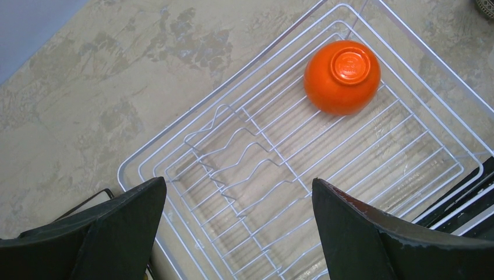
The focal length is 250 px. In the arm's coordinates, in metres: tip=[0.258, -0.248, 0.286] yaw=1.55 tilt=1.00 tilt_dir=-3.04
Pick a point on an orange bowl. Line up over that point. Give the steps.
Orange bowl: at (342, 75)
Spot straight below the gripper: (275, 179)
Offset right in the image ≈ 0.096 m
Offset up in the image ≈ 0.137 m
Image right, in the arm's axes = (cos(yaw), sin(yaw)) = (cos(1.55), sin(1.55)) = (0.021, 1.000)
Image up, in the arm's axes = (-sin(yaw), cos(yaw)) = (-1.000, 0.021)
Move = offset right · image right + offset up · image up = 0.096 · (0.021, 1.000) + 0.137 · (-1.000, 0.021) = (-0.135, 0.099) m
Goal = tip + move = (0.258, -0.248) + (-0.135, 0.099) = (0.123, -0.149) m
Length of the move = √((-0.135)² + 0.099²) = 0.167 m
Lined up already (within 0.02 m)? 0.167 ≥ 0.02, so no
